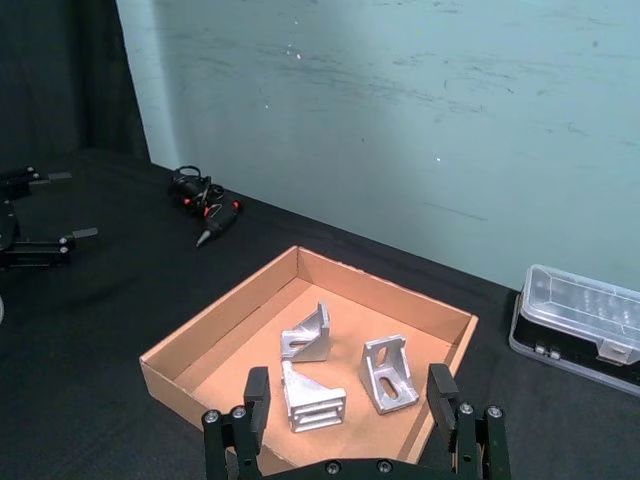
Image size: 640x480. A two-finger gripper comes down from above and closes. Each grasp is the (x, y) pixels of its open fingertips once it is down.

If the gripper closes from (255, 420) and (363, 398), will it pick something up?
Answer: Yes

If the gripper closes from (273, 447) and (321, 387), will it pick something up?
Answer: Yes

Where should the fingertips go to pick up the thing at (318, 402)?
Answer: [[260, 392], [359, 428]]

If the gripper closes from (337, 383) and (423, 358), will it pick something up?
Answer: Yes

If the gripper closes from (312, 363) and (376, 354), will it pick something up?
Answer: No

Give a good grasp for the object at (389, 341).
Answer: [[353, 389], [413, 359]]

